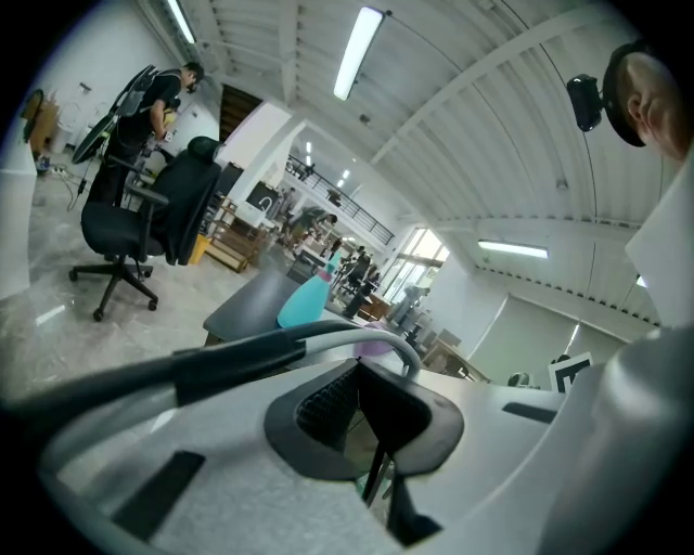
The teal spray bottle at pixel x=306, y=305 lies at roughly 32.6 cm from the camera.
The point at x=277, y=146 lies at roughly 216.7 cm from the camera.
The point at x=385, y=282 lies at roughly 451.2 cm from the camera.
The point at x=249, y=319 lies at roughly 28.0 cm from the camera.
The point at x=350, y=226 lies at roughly 434.9 cm from the camera.
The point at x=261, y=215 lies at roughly 196.5 cm from the camera.
